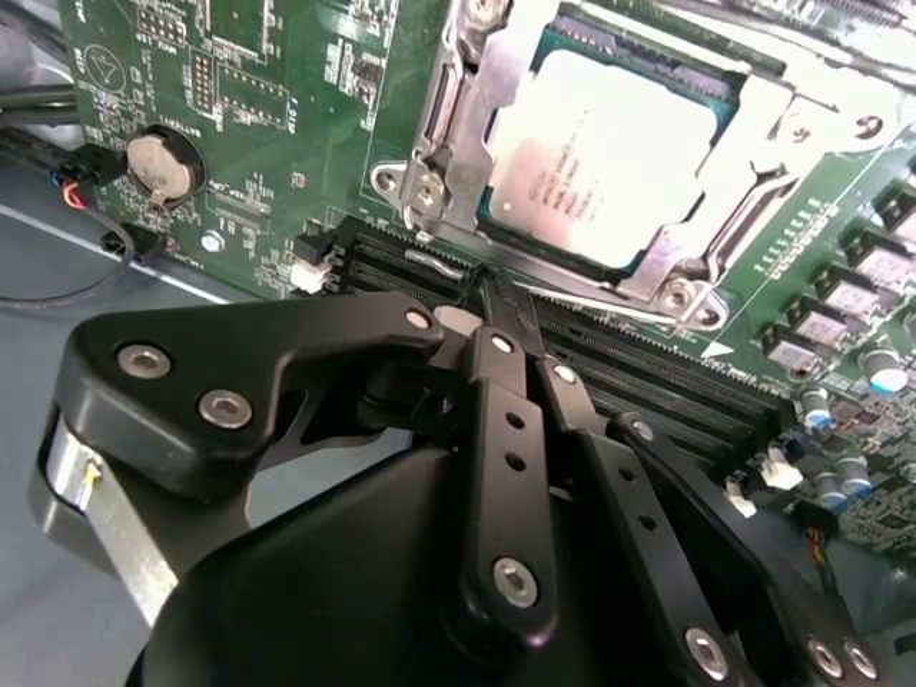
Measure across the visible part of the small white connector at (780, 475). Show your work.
Actual size ≈ 1.1 cm
Opposite edges: (764, 458), (792, 487)
Size in the image = √((792 − 764)² + (487 − 458)²) = 40 px
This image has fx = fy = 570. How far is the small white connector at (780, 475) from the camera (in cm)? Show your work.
Distance from the camera = focal length × actual size / size in the image = 570 × 1.1 / 40 = 15.7 cm
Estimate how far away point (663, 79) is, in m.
0.115
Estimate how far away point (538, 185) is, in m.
0.135
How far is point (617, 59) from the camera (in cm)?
11.5
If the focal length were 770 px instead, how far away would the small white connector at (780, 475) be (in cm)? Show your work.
Distance from the camera = focal length × actual size / size in the image = 770 × 1.1 / 40 = 21.2 cm
